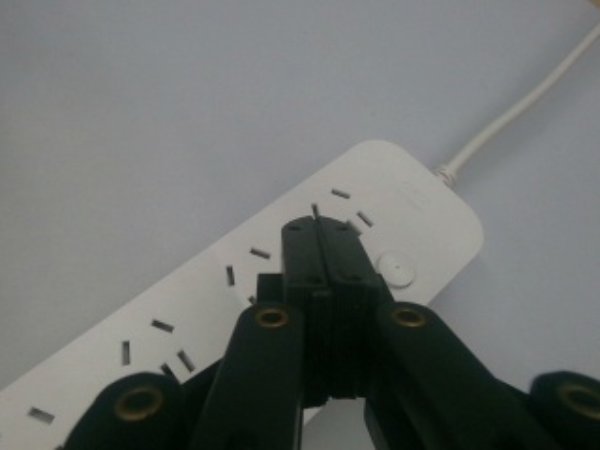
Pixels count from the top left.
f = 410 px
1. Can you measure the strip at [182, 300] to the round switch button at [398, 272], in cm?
Straight line: 7.8 cm.
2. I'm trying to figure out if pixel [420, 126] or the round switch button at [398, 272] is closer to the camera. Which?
Should be the round switch button at [398, 272].
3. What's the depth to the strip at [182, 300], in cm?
Roughly 13.7 cm.
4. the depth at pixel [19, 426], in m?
Roughly 0.112 m.
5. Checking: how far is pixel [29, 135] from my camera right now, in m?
Pixel [29, 135] sits about 0.193 m away.
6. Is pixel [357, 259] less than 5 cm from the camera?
no
